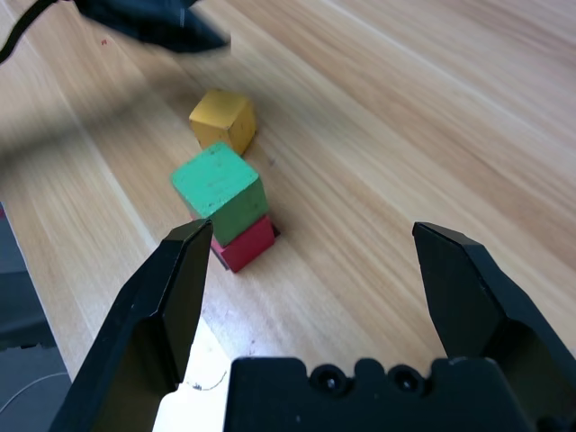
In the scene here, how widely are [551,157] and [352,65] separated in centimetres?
19.8

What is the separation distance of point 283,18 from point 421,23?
6.15 inches

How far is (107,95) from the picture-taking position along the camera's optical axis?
0.37m

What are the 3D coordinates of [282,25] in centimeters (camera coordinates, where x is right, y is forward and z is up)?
(-0.1, 41.3, 22.0)

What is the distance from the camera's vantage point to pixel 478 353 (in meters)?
0.09

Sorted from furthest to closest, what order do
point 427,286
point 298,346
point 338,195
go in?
point 338,195 > point 298,346 > point 427,286

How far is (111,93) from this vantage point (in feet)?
1.22

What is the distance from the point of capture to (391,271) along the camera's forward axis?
247 millimetres

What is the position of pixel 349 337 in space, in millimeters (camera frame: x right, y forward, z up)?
(43, 227, -78)

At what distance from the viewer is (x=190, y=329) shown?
0.10 metres

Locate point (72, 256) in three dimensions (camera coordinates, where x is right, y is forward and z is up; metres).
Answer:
(-0.164, 0.276, -0.032)

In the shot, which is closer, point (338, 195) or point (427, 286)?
point (427, 286)

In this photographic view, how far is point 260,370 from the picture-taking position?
0.204ft

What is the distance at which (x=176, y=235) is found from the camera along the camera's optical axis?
4.27 inches

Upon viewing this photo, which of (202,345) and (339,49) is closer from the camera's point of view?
(202,345)

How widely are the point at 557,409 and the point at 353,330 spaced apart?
0.16 m

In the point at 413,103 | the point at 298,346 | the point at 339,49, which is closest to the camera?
the point at 298,346

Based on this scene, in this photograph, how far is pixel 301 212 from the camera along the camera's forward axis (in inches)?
11.02

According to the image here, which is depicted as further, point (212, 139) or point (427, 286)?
point (212, 139)

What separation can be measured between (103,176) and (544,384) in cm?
33.0

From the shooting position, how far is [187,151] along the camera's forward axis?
32.4 centimetres

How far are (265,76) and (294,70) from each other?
0.03 meters

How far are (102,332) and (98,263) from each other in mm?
221
